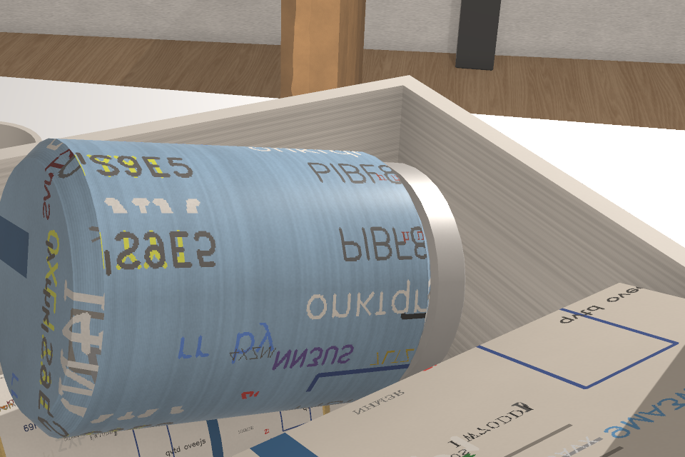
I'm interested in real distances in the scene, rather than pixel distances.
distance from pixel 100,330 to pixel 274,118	7.7 inches.
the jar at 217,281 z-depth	11.2 inches.
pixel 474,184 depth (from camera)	17.3 inches.
